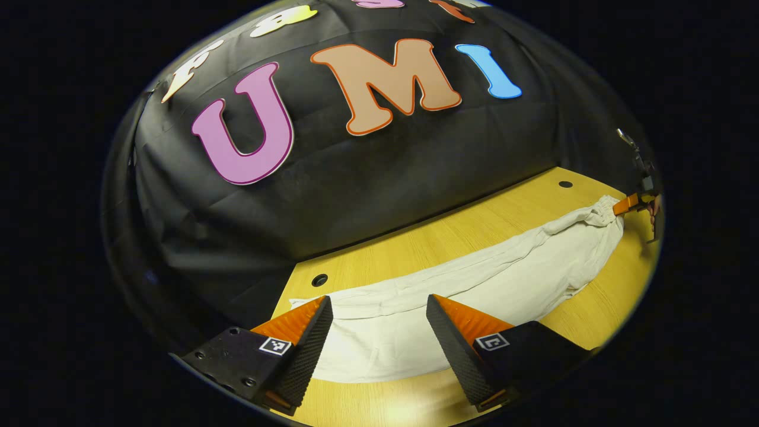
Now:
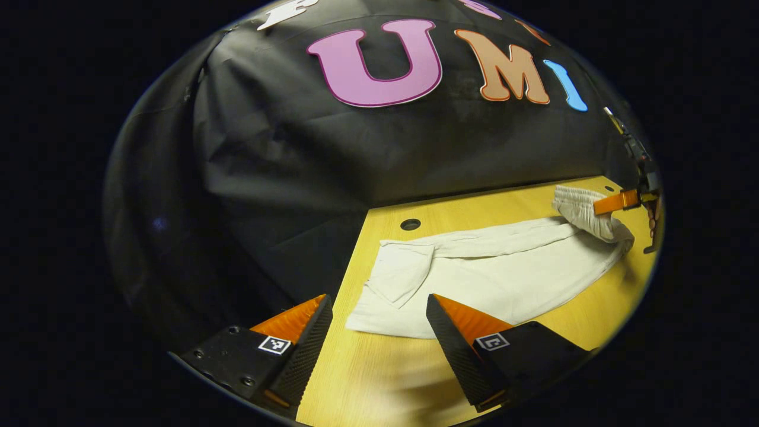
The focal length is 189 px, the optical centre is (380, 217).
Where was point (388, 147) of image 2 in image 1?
[278, 214]
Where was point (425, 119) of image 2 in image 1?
[300, 180]
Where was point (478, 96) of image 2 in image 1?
[348, 135]
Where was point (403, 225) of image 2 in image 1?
[314, 281]
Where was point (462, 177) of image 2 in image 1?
[363, 224]
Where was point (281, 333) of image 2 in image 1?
on the gripper
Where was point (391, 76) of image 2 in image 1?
[253, 146]
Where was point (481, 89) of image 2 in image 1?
[348, 125]
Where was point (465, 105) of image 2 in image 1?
[337, 150]
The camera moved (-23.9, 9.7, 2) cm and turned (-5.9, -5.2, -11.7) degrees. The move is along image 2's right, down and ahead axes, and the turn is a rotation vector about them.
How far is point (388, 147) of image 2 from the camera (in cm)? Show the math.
Match in image 1: (278, 214)
Lens distortion: too large to triangulate
Depth ~ 45.4 cm
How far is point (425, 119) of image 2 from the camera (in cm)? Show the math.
Match in image 1: (300, 180)
Lens distortion: too large to triangulate
Depth ~ 40.3 cm
